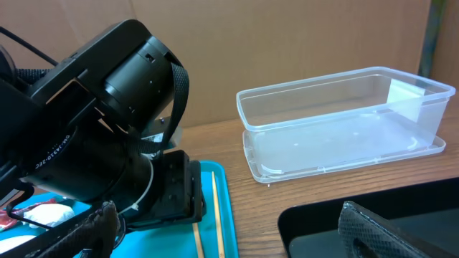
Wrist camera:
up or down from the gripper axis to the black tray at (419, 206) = down
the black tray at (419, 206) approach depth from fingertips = 14.1 centimetres
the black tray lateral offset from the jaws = 22.9 centimetres right
